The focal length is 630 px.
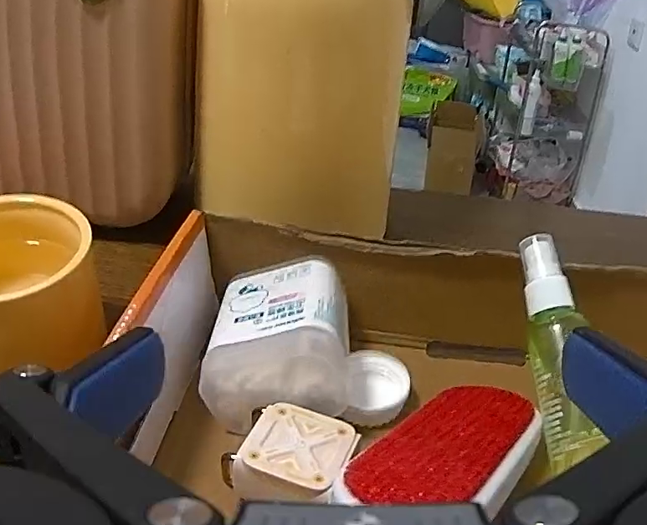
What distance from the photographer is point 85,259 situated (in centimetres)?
27.6

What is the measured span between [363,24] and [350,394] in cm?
20.7

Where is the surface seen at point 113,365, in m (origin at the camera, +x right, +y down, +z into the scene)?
(-0.042, 0.021, 0.119)

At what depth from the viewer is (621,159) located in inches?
65.39

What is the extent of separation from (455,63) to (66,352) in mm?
2584

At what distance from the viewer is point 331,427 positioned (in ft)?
0.850

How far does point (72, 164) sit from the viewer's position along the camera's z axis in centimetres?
38.5

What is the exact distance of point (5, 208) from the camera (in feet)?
1.004

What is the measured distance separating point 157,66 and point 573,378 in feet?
1.009

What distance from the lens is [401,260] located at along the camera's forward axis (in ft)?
1.070

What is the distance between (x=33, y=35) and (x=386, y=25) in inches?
8.63

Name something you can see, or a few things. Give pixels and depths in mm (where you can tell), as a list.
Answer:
- upright green spray bottle (551, 358)
- white cap (377, 379): 307 mm
- red brush (443, 450): 230 mm
- yellow mug (2, 290)
- small square case (294, 452): 246 mm
- cardboard box (577, 290)

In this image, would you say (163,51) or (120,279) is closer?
(163,51)

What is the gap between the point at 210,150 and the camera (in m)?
0.393

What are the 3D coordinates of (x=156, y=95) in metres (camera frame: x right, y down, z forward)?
(-0.103, -0.100, 0.364)

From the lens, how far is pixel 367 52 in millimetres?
357

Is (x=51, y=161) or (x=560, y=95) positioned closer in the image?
(x=51, y=161)

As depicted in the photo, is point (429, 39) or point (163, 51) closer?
point (163, 51)
